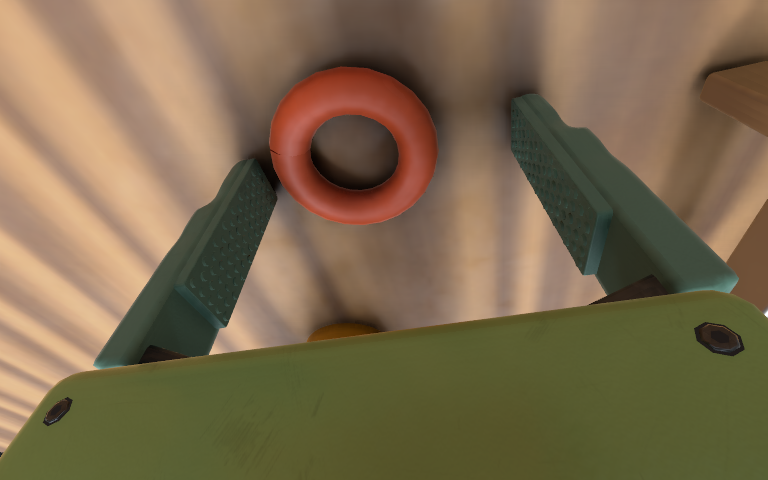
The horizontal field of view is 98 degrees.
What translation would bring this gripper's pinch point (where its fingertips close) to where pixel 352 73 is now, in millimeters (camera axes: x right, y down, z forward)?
(-10, -20, -29)

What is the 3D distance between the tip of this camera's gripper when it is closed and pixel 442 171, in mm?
29

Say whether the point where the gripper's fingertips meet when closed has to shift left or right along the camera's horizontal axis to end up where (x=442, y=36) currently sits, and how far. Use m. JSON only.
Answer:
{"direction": "right", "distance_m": 0.021}

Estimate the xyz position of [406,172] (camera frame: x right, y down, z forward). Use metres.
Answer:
(0.009, -0.027, 0.135)

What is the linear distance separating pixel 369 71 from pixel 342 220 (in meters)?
0.062

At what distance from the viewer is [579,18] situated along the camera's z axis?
111 mm

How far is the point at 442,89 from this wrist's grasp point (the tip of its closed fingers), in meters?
0.034

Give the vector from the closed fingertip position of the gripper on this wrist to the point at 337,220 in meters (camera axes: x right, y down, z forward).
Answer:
(-0.020, 0.027, 0.010)

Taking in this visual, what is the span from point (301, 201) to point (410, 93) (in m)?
0.062

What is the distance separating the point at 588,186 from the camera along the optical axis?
0.082 m

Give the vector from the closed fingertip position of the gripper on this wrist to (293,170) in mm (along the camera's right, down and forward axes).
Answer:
(-35, 9, -9)

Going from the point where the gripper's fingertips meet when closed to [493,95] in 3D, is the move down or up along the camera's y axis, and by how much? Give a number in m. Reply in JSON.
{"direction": "up", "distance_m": 0.019}

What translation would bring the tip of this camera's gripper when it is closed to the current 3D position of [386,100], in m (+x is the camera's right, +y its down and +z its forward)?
(0.002, -0.011, -0.027)

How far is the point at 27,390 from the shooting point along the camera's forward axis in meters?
0.306

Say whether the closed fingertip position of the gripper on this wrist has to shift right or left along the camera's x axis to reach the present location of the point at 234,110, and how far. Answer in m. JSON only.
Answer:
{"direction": "left", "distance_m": 0.057}

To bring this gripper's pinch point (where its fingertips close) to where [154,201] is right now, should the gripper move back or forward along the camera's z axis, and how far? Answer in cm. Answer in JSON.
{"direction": "forward", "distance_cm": 2.0}

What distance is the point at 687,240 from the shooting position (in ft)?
0.209

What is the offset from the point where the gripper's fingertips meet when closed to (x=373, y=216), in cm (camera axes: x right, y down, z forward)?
(-0.4, 2.6, 0.7)

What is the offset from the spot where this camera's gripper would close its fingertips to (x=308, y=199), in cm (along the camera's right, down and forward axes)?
(-3.1, 1.9, 0.1)

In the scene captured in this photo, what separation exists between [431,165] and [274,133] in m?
0.061
